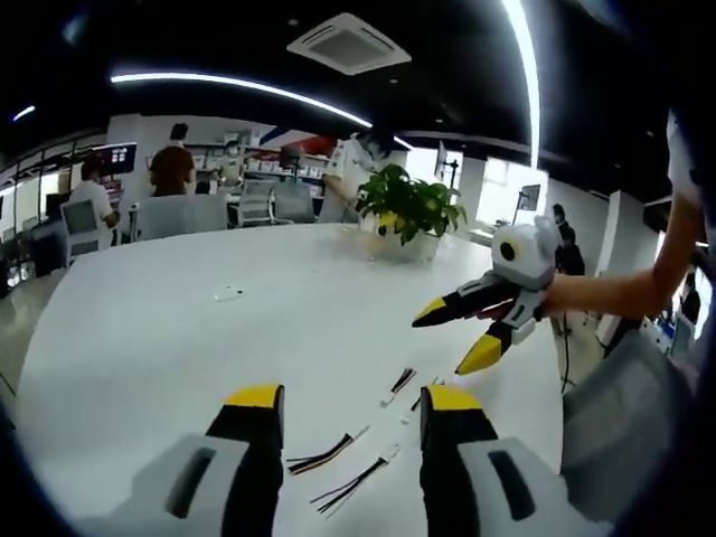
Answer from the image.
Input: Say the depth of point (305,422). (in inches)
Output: 7.8
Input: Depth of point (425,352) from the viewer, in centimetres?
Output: 34.0
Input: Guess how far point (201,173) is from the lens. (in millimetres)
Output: 4213
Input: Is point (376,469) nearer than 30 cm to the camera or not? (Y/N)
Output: Y
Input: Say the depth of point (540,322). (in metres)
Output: 0.487
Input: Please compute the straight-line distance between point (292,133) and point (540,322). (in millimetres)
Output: 6312
